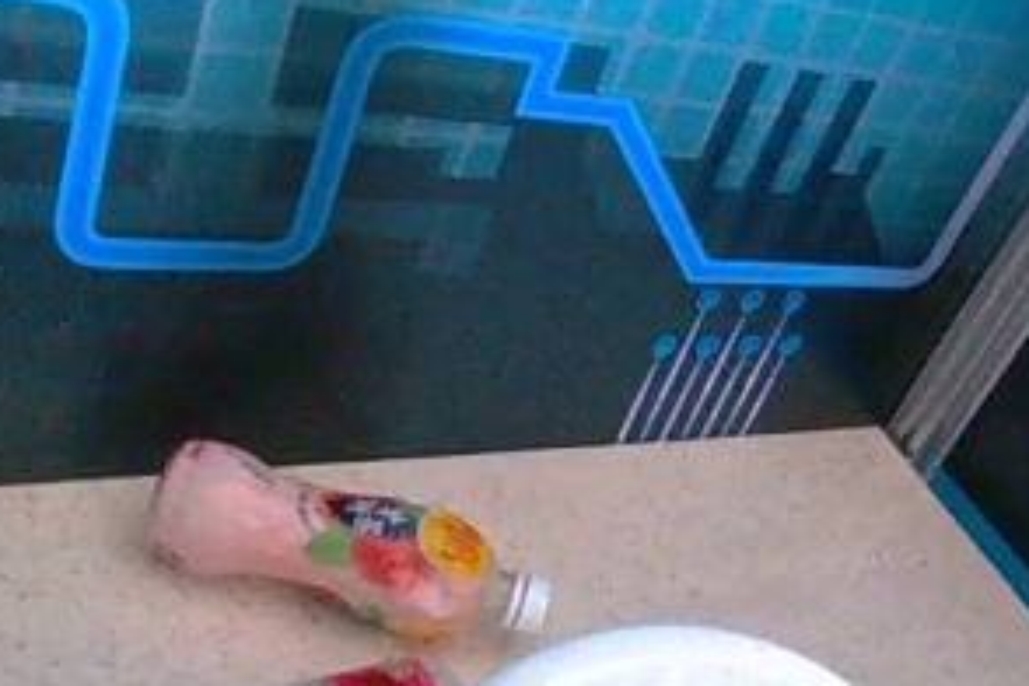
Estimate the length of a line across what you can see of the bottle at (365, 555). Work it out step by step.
Real size ≈ 20.6 cm
Opposite edges: (159, 493), (545, 609)
Apparent size = √((545 − 159)² + (609 − 493)²) = 403 px
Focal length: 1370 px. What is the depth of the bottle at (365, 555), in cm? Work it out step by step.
Distance = focal length × real size / apparent size = 1370 × 20.6 / 403 = 70.0 cm
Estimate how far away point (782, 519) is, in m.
0.945
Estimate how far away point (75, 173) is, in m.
0.617
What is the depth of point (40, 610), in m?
0.656
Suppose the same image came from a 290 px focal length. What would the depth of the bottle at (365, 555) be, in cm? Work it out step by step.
Distance = focal length × real size / apparent size = 290 × 20.6 / 403 = 14.8 cm
